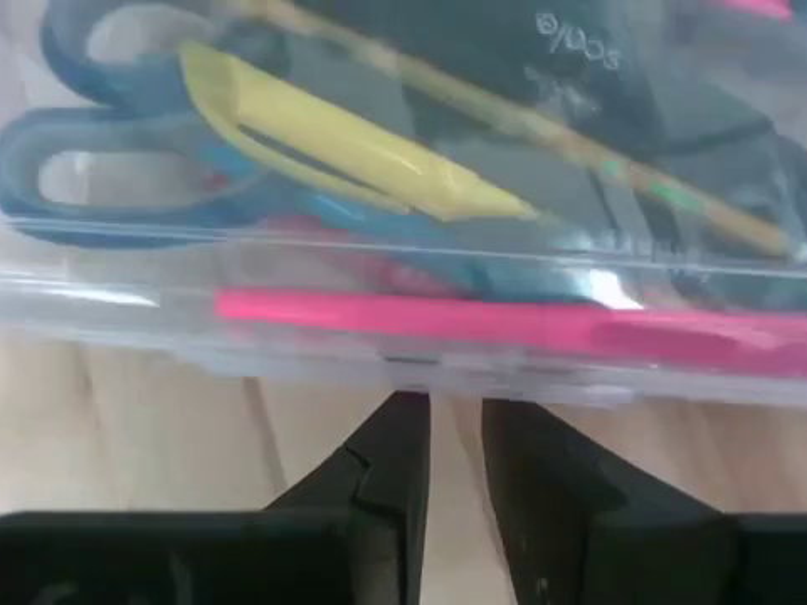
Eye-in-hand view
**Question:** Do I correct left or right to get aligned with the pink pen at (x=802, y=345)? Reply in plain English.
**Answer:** In this image, the pink pen at (x=802, y=345) sits on the gripper's right.

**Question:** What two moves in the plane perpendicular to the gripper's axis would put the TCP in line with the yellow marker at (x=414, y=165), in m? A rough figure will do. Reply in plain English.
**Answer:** To line the gripper up with the yellow marker at (x=414, y=165) in its own frame, it should move 0.01 metres left and 0.04 metres up.

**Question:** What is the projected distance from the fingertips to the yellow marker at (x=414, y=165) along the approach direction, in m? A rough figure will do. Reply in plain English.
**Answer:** The forward distance from the fingertips along the tool axis to the yellow marker at (x=414, y=165) is 0.04 metres.

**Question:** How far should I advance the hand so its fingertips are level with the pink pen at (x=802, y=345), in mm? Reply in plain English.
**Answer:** Along the gripper's pointing direction, the pink pen at (x=802, y=345) lies ahead of the fingertips by 14 millimetres.

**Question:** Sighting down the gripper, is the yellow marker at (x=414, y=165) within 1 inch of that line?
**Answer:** no

